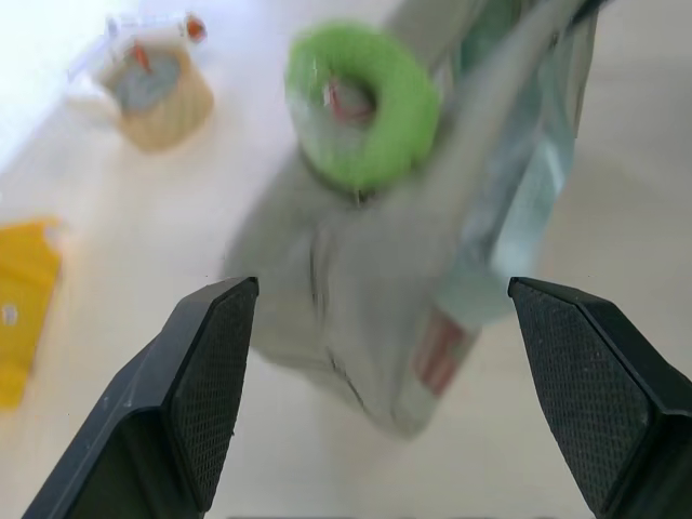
- How far does the keychain seen at (361,102) lie from the point of view of this shot, in inches? Leave out the unit.
= 6.6
- distance camera pixel (399,54)
Answer in inches. Leave out the unit.
= 6.4
- What's the depth of pixel (526,300) in this frame, in inches? Leave out the unit.
= 3.9
